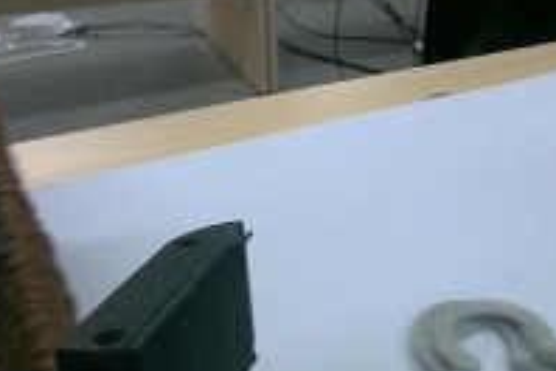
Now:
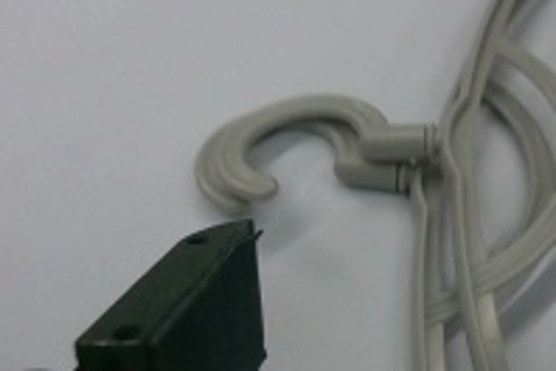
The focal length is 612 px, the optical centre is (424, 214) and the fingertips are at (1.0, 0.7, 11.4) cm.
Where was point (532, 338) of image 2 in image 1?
out of view
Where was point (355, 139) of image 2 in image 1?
[524, 340]
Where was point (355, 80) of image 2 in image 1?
[526, 295]
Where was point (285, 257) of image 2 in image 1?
out of view
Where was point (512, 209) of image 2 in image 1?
out of view
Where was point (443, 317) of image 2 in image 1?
out of view
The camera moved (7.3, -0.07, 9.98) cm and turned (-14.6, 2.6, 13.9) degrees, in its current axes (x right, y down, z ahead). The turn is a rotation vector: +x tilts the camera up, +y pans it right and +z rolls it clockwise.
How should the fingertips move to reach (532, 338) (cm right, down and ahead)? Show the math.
In image 1: out of view, so can't triangulate
Depth by eye: about 19.9 cm
Right of the camera = (x - centre x) * depth / focal length = (532 - 424) * 19.9 / 612 = 3.5 cm
Down from the camera = (y - centre y) * depth / focal length = (338 - 214) * 19.9 / 612 = 4.0 cm
Offset = (right, down, depth) - fingertips = (3.5, 4.0, 19.9) - (1.0, 0.7, 11.4) = (2.5, 3.3, 8.5) cm
Between the fingers? no
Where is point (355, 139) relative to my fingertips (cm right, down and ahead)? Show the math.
In image 1: (524, 340)
Lens distortion: small
Corrected for the turn = (524, 340) rotated by (14.6, -2.6, -13.9) degrees = (503, 160)
Disparity in x = 503 - 355 = 148 px
Pixels from centre = 503 - 424 = 79 px
Depth = (focal length * move right - pixels from centre * move ahead) / disparity = (612 * 7.3 - 79 * 9.98) / 148 = (4467.6 - 788.42) / 148 = 3679.18 / 148 = 24.9 cm
Right of the camera = (x - centre x) * depth / focal length = (355 - 424) * 24.9 / 612 = -2.8 cm
Down from the camera = (y - centre y) * depth / focal length = (139 - 214) * 24.9 / 612 = -3.1 cm
Offset = (right, down, depth) - fingertips = (-2.8, -3.1, 24.9) - (1.0, 0.7, 11.4) = (-3.8, -3.8, 13.5) cm
Between the fingers? no
